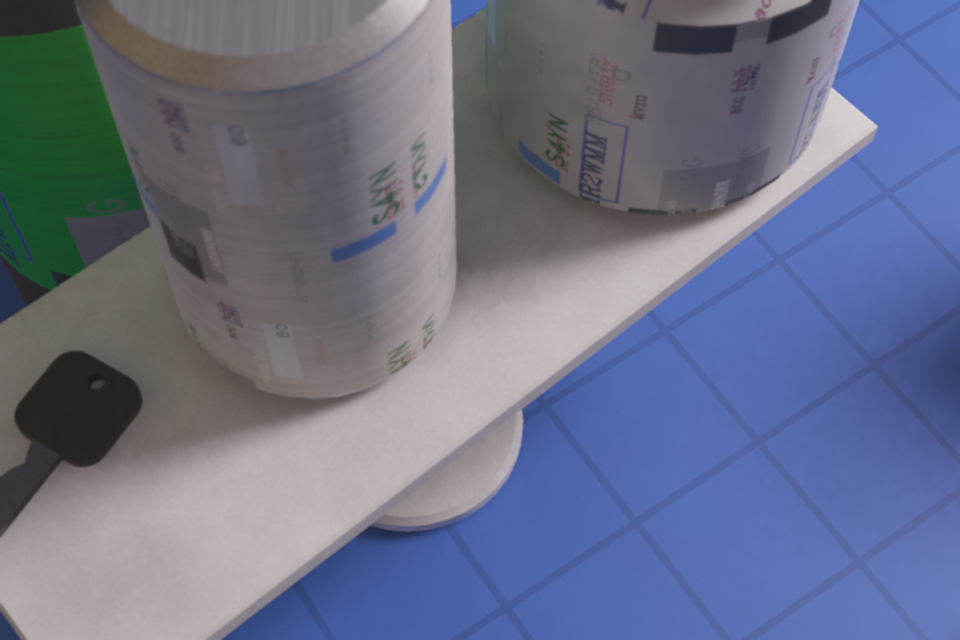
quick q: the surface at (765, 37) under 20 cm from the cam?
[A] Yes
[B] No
B
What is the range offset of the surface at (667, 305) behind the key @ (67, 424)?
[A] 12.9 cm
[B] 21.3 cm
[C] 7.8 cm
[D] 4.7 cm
A
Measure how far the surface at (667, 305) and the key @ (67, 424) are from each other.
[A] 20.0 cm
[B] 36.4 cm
A
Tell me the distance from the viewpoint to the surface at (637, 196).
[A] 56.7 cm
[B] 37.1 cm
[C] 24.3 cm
B
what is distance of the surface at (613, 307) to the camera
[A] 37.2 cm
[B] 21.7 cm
A
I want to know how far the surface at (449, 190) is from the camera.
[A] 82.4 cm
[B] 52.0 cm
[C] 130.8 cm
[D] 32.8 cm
D
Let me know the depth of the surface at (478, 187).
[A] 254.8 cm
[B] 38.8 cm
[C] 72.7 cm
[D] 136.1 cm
B
